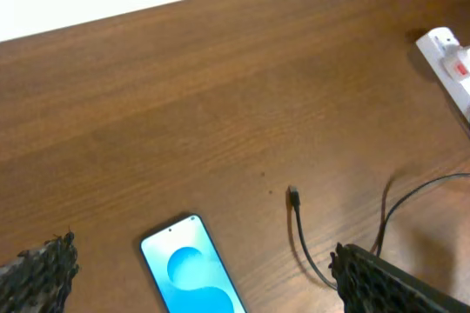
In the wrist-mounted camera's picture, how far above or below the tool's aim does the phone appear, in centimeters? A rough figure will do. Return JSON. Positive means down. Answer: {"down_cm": 17}
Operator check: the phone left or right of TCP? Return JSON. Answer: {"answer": "left"}
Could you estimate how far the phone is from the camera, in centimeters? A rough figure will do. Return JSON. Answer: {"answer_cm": 31}
